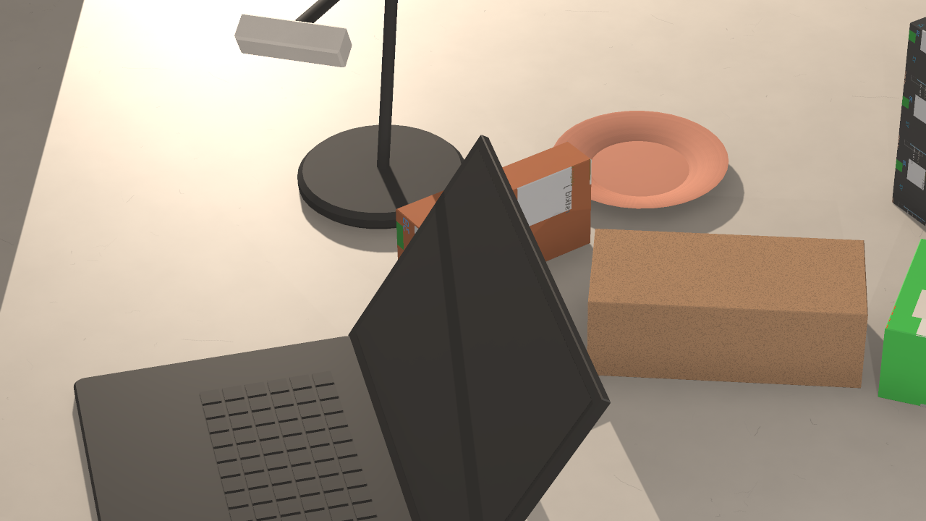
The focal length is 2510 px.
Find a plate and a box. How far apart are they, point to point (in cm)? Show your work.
Plate: at (648, 158), depth ≈ 237.4 cm
Box: at (728, 307), depth ≈ 206.1 cm
Difference across the image ≈ 14.1 cm
Depth difference = 237.4 - 206.1 = 31.3 cm
Straight-line distance = sqrt(difference across the image^2 + depth difference^2) = sqrt(14.1^2 + 31.3^2) = 34.3 cm
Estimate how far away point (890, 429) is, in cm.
205.2
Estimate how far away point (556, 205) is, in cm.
222.1
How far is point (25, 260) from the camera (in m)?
2.264
